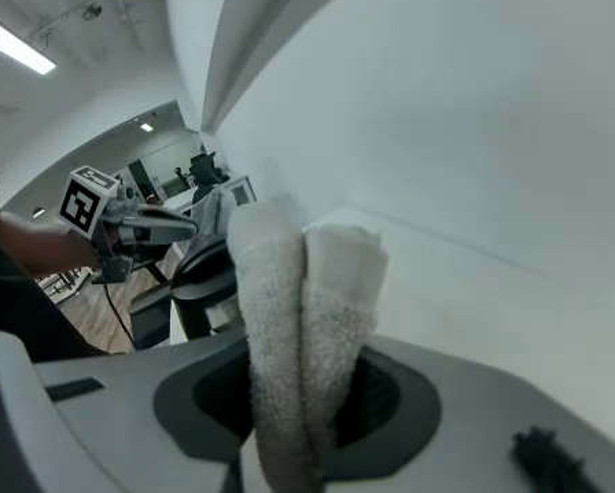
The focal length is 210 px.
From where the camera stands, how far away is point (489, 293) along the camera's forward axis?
0.276 meters

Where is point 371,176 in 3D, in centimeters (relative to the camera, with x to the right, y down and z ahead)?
(16.8, -18.0, 50.5)

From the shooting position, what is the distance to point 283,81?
0.575 m

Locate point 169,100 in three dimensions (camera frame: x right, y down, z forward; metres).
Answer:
(-2.142, -2.190, 2.344)

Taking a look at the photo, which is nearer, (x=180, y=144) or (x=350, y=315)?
(x=350, y=315)

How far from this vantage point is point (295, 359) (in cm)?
7.7

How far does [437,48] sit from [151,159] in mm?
5517

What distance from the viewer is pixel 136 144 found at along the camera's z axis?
11.669 feet

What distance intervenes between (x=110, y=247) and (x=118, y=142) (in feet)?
18.525

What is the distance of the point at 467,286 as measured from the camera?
0.303m

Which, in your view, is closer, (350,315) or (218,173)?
(350,315)

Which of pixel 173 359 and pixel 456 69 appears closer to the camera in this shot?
pixel 173 359

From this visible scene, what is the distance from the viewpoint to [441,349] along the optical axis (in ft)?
0.815

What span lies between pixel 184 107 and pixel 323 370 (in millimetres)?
3850

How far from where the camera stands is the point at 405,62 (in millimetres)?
250

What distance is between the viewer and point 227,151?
7.579 ft

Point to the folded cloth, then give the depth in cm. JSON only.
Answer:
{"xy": [293, 311], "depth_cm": 7.9}

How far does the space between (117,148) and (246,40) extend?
5.225 meters
